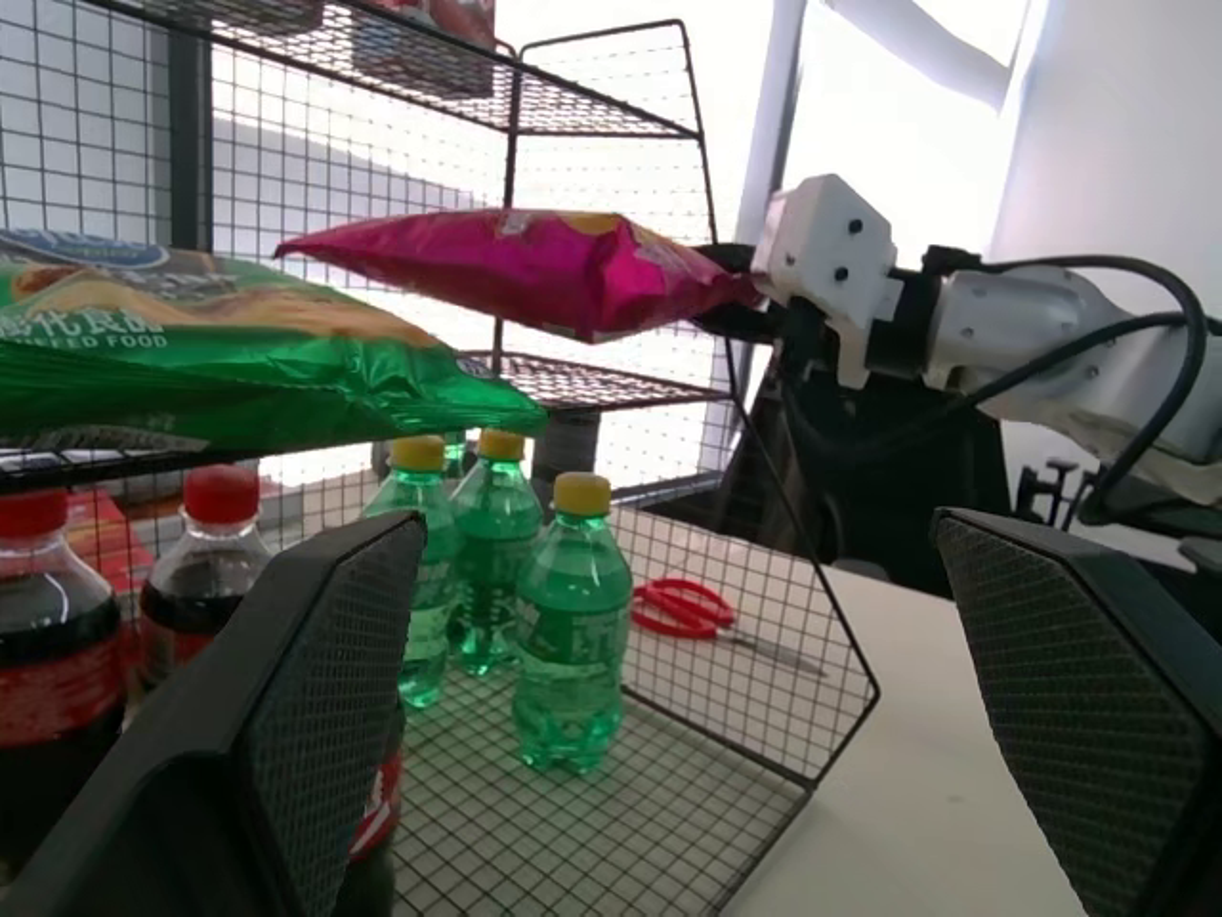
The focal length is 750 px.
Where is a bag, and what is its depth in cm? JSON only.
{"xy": [592, 277], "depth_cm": 28.6}
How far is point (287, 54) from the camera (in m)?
0.348
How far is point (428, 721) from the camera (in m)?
0.429
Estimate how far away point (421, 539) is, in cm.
10.1
